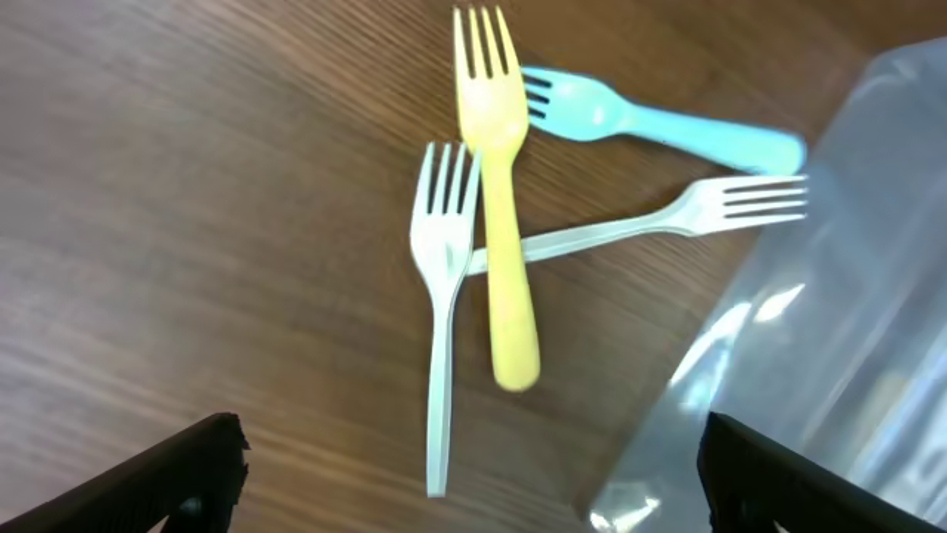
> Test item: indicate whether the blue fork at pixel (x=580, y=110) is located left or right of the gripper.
right
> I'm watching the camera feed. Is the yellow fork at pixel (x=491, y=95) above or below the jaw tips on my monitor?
Above.
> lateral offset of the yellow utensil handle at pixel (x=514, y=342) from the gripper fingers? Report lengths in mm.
right 18
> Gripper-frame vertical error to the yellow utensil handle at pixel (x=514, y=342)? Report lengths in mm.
down 51
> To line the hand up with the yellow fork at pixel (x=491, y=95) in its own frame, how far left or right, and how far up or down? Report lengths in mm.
right 7, then up 51
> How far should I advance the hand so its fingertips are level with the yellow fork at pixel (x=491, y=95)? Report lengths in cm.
11.5
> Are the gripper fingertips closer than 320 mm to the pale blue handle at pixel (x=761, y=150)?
Yes.
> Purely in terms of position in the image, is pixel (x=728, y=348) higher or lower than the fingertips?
Higher.
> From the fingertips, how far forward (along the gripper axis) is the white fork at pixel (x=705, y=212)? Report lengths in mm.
144
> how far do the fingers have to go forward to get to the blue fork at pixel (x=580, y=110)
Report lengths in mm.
137
